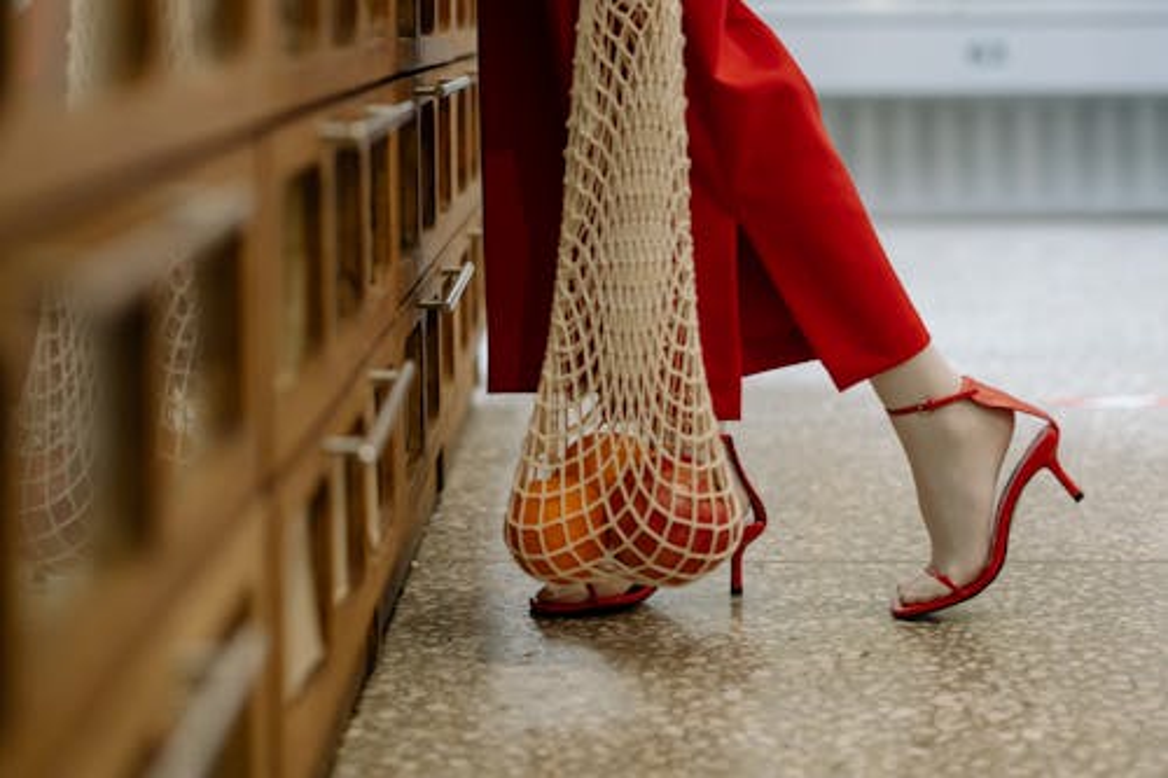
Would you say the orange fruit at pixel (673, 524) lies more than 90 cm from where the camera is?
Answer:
yes
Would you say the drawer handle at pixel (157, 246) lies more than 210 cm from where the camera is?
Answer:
no
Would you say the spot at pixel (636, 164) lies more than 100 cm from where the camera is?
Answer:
yes
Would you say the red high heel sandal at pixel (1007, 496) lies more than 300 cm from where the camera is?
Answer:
no
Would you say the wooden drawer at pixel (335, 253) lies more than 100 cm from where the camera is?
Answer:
yes
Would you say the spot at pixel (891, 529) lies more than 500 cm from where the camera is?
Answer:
no
